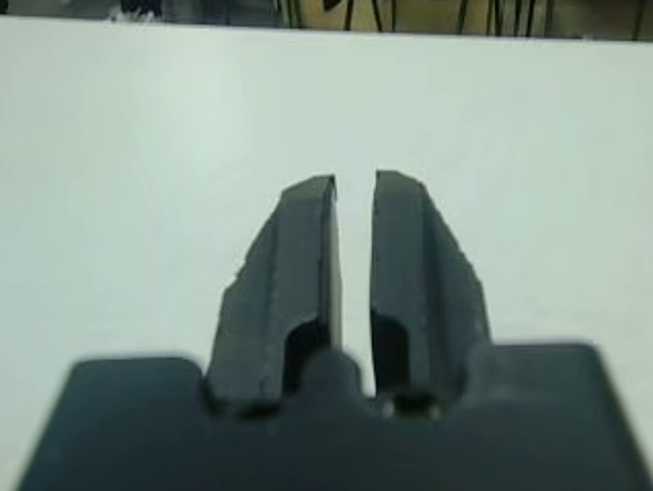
**Question:** What distance is the point at (x=249, y=134) from the camera at (mm)?
**Answer:** I'd say 438mm.

**Question:** The point at (x=350, y=81) — depth (mm)?
**Answer:** It's roughly 508mm from the lens.

**Question:** As seen in the photo, which lies farther from the camera: the point at (x=29, y=179) or the point at (x=364, y=17)?
**Answer:** Farther: the point at (x=364, y=17)

**Question:** How far is the point at (x=249, y=134) away from the point at (x=1, y=300) (mm)?
**Answer:** Just about 199mm.

**Question:** Estimate depth: the point at (x=64, y=181). Measure in mm.
**Answer:** Looks like 400mm.

